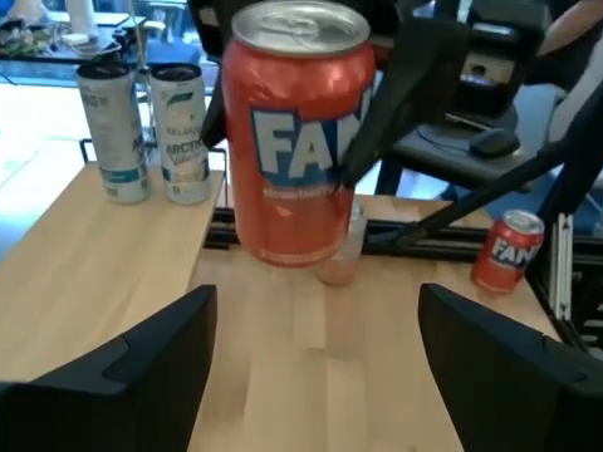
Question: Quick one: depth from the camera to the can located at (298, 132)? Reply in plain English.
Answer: Along the camera's viewing axis, the can located at (298, 132) is 15.9cm out.

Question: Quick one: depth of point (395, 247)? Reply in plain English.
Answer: Along the camera's viewing axis, point (395, 247) is 67.0cm out.

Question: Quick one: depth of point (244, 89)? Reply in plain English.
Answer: Along the camera's viewing axis, point (244, 89) is 15.5cm out.

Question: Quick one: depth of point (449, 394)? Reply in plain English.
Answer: Along the camera's viewing axis, point (449, 394) is 9.1cm out.

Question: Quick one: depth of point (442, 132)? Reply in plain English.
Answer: Along the camera's viewing axis, point (442, 132) is 92.1cm out.

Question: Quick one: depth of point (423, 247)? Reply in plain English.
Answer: Along the camera's viewing axis, point (423, 247) is 67.8cm out.

